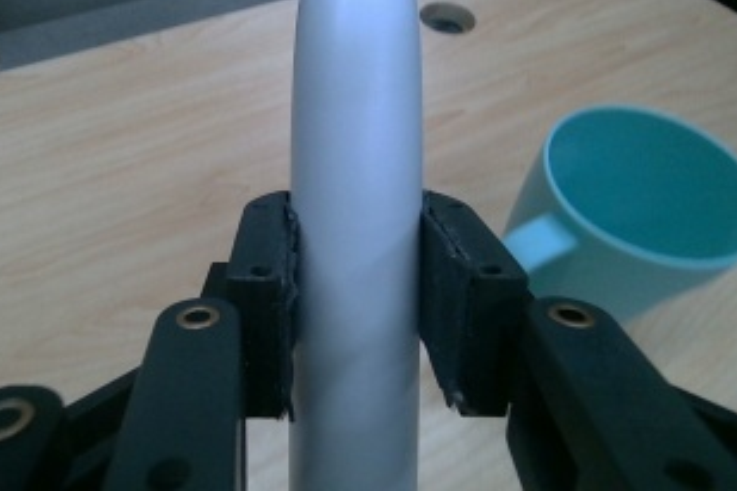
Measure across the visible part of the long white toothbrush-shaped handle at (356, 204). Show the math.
Actual size ≈ 2.3 cm
Edge pixels: (292, 204), (420, 204)
Size in pixels = 420 - 292 = 128 px
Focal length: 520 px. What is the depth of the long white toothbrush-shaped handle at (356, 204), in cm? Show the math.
Depth = focal length × actual size / size in pixels = 520 × 2.3 / 128 = 9.3 cm
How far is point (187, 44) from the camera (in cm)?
41.6
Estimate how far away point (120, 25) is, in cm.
137.8
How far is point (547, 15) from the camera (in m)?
0.455
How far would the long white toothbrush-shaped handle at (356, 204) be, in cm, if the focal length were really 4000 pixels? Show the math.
Depth = focal length × actual size / size in pixels = 4000 × 2.3 / 128 = 71.9 cm
